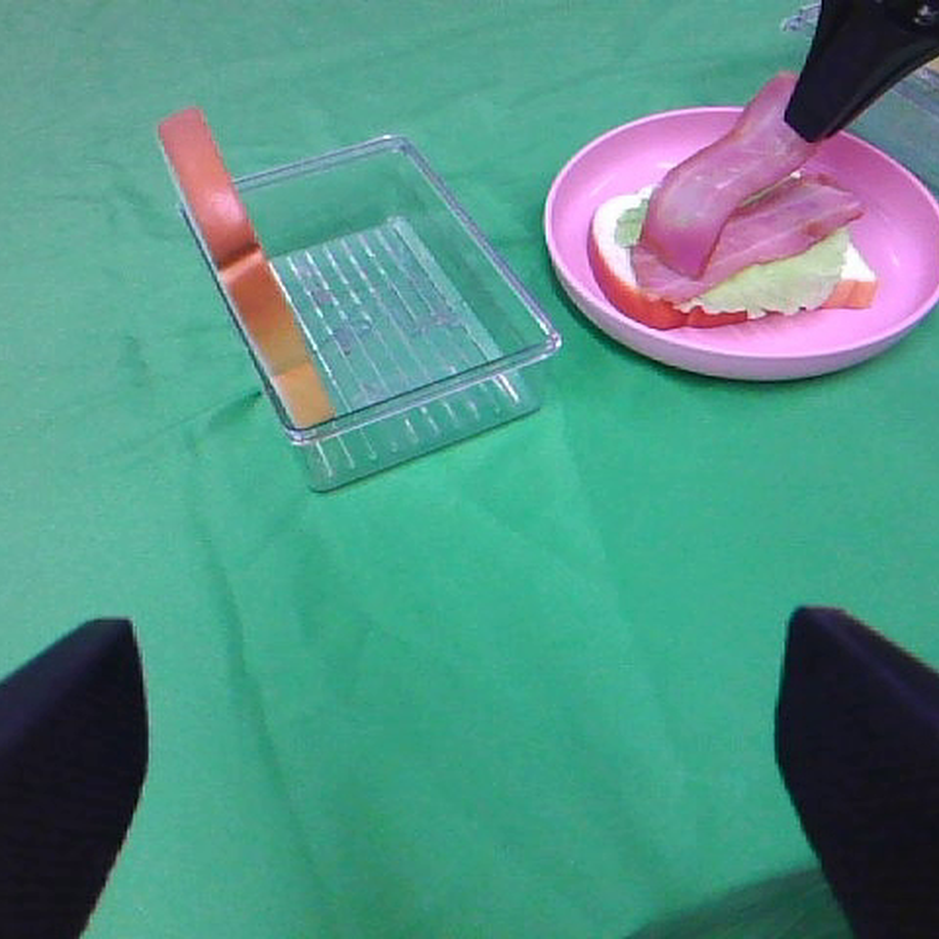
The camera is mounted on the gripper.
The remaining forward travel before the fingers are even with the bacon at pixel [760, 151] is 37.3cm.
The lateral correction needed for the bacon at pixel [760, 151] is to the right.
